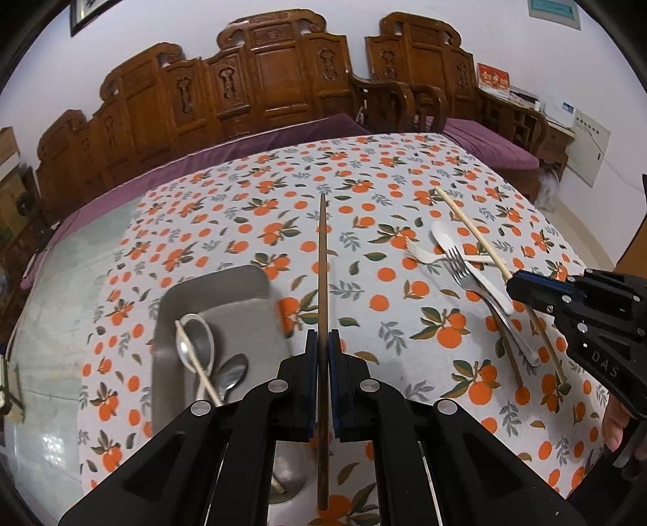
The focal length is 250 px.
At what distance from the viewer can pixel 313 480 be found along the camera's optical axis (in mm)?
151

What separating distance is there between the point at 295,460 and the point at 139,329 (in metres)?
0.249

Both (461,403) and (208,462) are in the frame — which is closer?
(208,462)

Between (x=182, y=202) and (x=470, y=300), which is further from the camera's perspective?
(x=182, y=202)

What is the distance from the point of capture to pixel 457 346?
0.215 m

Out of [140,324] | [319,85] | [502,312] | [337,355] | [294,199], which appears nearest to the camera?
[337,355]

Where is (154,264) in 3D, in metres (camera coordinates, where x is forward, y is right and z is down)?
(0.329, -0.267, -0.017)

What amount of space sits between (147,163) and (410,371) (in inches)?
54.95

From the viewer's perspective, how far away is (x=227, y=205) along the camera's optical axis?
0.405 m

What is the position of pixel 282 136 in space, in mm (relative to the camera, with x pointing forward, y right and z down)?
(907, -170, -575)

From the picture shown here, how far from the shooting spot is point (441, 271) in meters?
0.276

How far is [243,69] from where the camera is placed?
81.7 cm

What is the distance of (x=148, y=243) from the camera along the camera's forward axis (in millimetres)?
369

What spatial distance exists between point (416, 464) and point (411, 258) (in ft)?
0.885

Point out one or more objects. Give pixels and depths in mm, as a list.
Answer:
- white plastic fork [423, 252]: 292 mm
- smaller metal spoon [232, 376]: 213 mm
- pale chopstick [198, 366]: 199 mm
- white plastic spoon [449, 239]: 294 mm
- orange-print tablecloth [375, 178]: 419 mm
- grey tray [246, 283]: 247 mm

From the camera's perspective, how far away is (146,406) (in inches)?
7.56

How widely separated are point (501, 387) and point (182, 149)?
4.510ft

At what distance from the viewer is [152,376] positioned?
163 mm
